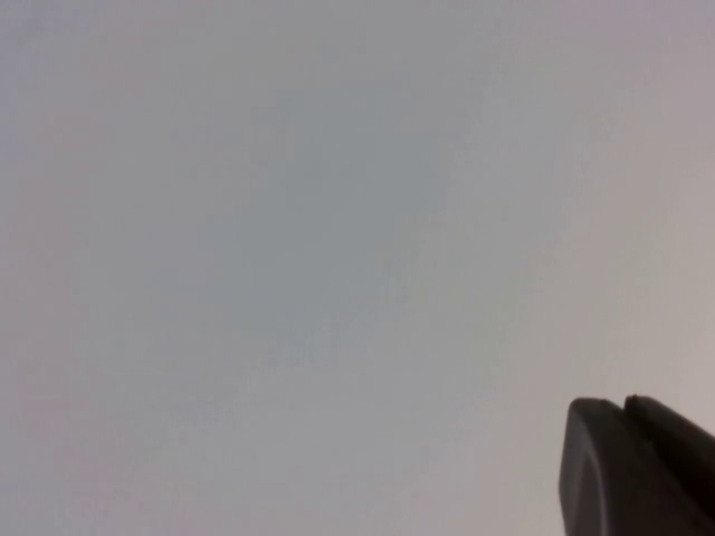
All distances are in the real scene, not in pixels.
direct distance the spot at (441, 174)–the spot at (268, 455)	0.16 m.
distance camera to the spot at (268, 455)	0.33 m.
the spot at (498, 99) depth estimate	0.31 m.
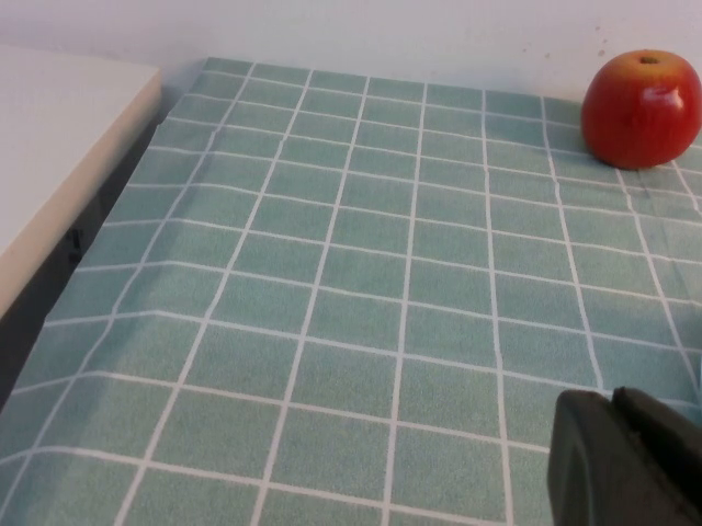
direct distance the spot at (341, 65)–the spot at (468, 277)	0.31 m.
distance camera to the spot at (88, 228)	0.48 m.
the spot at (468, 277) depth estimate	0.40 m.
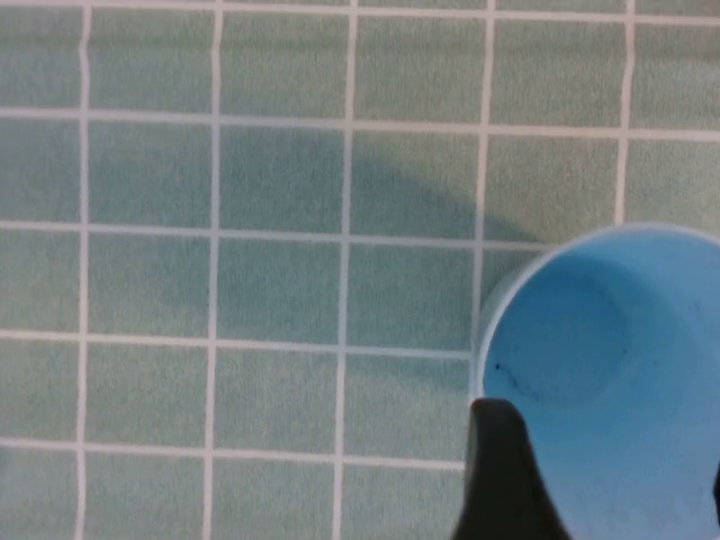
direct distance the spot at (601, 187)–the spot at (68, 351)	0.23 m.
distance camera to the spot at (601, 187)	0.28 m.
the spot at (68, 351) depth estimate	0.29 m.
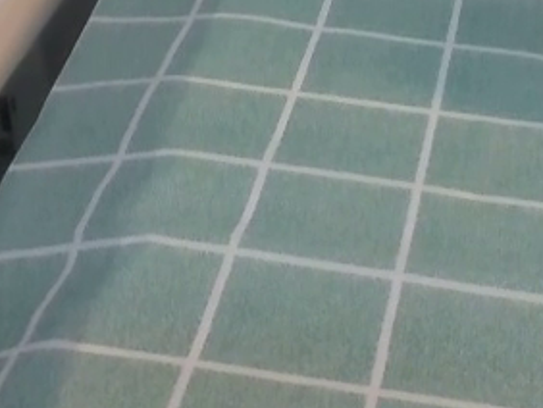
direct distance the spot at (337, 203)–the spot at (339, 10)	0.12 m.
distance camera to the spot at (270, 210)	0.37 m.
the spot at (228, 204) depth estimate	0.38 m.
